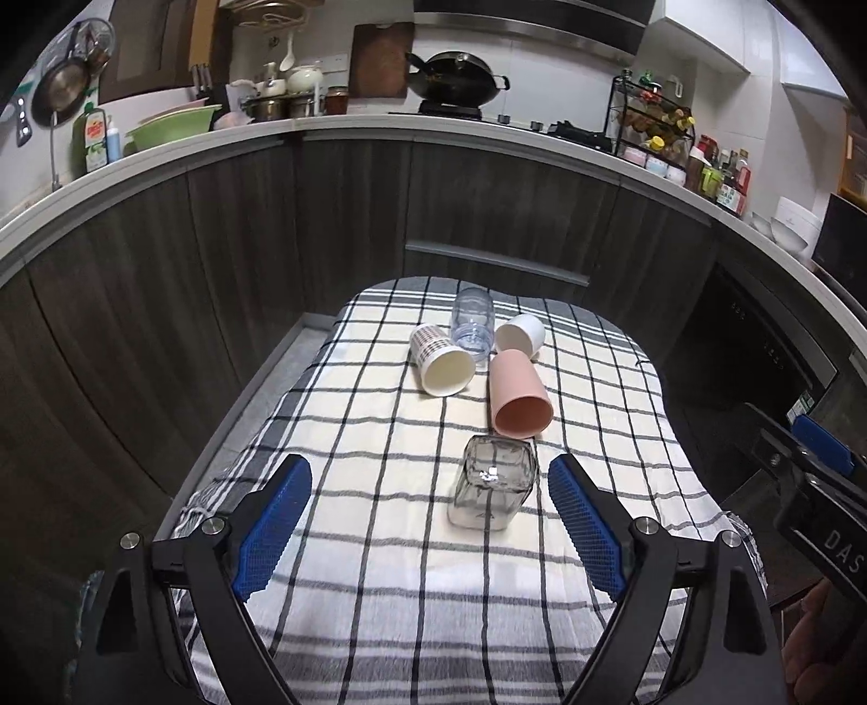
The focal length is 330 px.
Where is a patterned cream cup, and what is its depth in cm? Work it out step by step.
Pixel: (442, 360)
Opposite edges: (419, 382), (452, 344)
Apparent size = √((452 − 419)² + (382 − 344)²) = 50 px
Real size ≈ 6.2 cm
Distance = focal length × real size / apparent size = 330 × 6.2 / 50 = 40.9 cm
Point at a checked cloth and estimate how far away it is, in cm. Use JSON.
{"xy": [380, 541], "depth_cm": 28.6}
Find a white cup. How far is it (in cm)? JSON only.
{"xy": [521, 333], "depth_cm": 47.4}
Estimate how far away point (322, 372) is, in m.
0.46
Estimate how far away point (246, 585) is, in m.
0.06
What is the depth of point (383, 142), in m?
0.78
